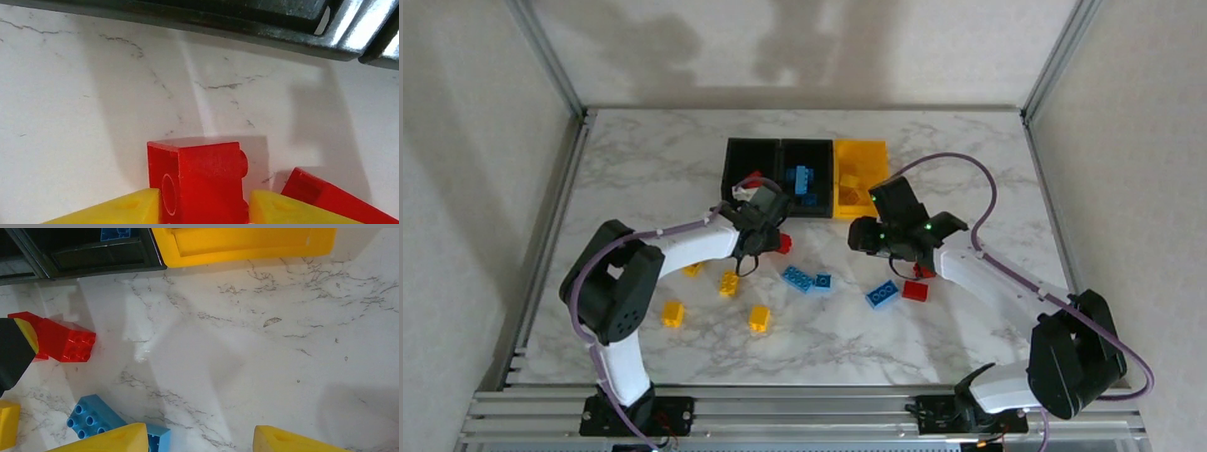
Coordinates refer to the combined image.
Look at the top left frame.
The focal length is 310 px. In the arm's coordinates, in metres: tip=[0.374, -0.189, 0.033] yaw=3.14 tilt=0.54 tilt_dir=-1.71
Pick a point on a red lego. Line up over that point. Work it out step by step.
Red lego: pixel (200, 182)
Going straight down, the gripper lands at: (205, 205)
Gap right in the picture ≈ -0.002 m
Gap up in the picture ≈ 0.010 m
Picture right, in the arm's axes = (cos(yaw), sin(yaw)) = (cos(3.14), sin(3.14)) = (-1.000, 0.002)
Picture up, in the arm's axes = (-sin(yaw), cos(yaw)) = (-0.002, -1.000)
Move = gap right · picture right + gap up · picture up = -0.002 · (-1.000, 0.002) + 0.010 · (-0.002, -1.000) = (0.002, -0.010) m
Target = tip + move = (0.374, -0.189) + (0.002, -0.010) = (0.376, -0.199) m
Length of the move = √(0.002² + (-0.010)²) = 0.010 m
Lined up already (within 0.02 m)? 0.010 < 0.02, so yes
